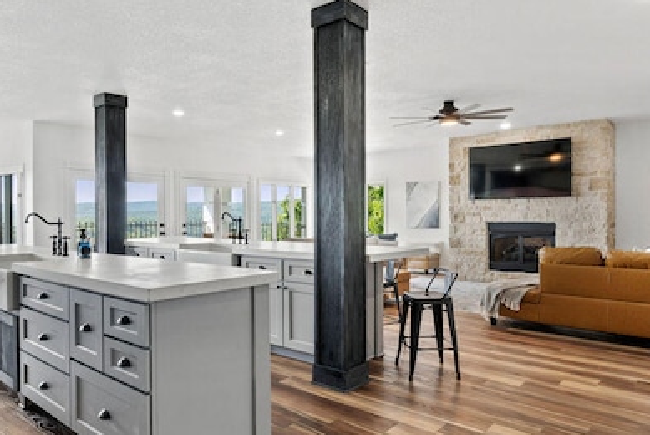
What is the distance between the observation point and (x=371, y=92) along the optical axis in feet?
19.8

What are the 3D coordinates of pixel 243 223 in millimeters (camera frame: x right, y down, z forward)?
(-1717, 134, 10501)

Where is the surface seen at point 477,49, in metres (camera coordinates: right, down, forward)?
(1.30, -1.44, 4.55)

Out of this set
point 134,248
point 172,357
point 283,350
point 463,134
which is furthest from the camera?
point 463,134

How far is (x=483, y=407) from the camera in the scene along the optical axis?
3.04m

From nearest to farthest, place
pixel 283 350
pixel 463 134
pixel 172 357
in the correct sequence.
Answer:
pixel 172 357, pixel 283 350, pixel 463 134

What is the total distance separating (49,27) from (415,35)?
9.18ft

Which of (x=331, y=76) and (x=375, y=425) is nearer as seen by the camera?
(x=375, y=425)

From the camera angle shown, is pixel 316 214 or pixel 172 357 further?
pixel 316 214

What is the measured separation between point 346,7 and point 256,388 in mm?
2450

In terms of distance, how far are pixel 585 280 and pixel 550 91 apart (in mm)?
2438

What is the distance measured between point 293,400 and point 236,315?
1092mm

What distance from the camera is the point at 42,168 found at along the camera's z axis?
7.54m

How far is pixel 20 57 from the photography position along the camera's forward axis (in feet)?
14.7

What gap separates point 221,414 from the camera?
2.23m

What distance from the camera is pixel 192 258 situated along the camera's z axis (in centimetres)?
470

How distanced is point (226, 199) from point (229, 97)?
4.28 m

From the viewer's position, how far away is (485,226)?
9111mm

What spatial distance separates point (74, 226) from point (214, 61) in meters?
4.66

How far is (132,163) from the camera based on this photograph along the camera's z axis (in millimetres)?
8653

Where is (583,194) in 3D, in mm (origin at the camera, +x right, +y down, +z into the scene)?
(4051, -338, 8224)

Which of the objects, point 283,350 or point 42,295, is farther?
point 283,350

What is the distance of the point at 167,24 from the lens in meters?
3.83
